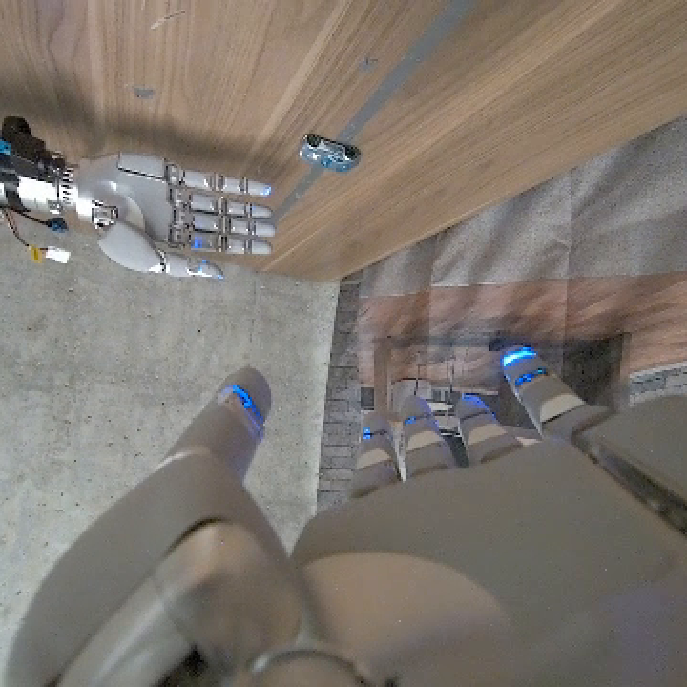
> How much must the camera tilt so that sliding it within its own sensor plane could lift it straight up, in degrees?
8
